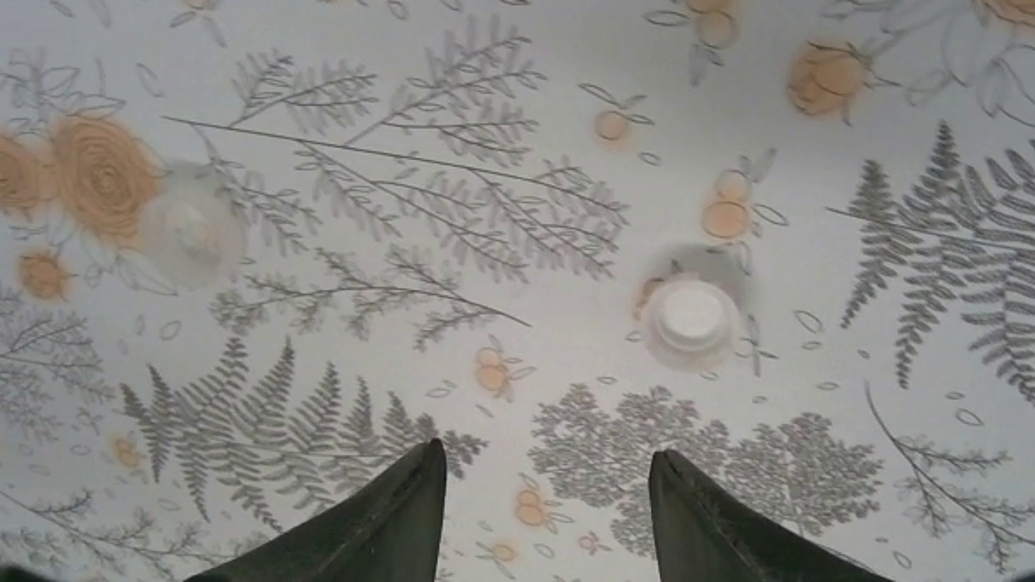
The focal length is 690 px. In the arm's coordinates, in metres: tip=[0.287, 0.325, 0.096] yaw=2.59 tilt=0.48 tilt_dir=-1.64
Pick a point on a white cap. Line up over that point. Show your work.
White cap: pixel (692, 317)
Where the gripper would land: (609, 320)
Offset right in the image ≈ 0.026 m
Offset up in the image ≈ 0.003 m
Image right, in the arm's axes = (cos(yaw), sin(yaw)) = (cos(2.59), sin(2.59)) = (-0.852, 0.524)
Image up, in the arm's axes = (-sin(yaw), cos(yaw)) = (-0.524, -0.852)
Move = offset right × image right + offset up × image up = 0.026 × (-0.852, 0.524) + 0.003 × (-0.524, -0.852) = (-0.024, 0.011) m
New position = tip + move = (0.287, 0.325) + (-0.024, 0.011) = (0.263, 0.336) m
Length of the move = √((-0.024)² + 0.011²) = 0.026 m
Lined up to begin with (within 0.02 m)? 0.026 ≥ 0.02, so no
